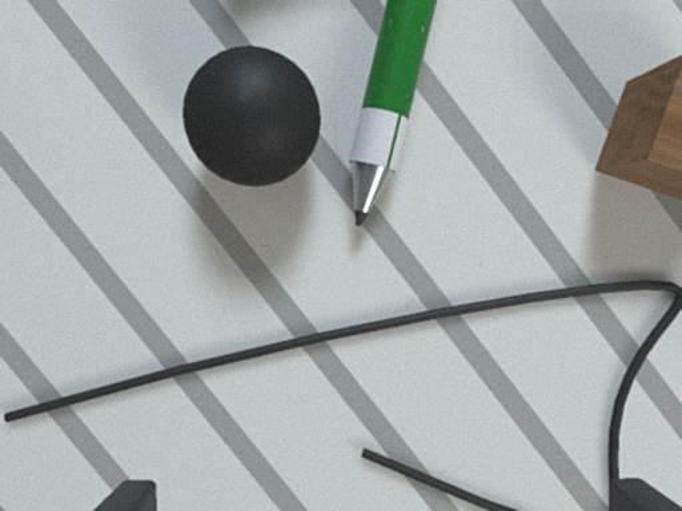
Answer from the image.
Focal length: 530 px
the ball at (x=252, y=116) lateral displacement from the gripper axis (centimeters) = 3 left
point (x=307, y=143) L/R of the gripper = left
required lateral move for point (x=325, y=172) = left
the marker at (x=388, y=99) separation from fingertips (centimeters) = 11
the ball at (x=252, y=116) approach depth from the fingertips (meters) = 0.03
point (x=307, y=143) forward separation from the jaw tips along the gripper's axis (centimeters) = 4
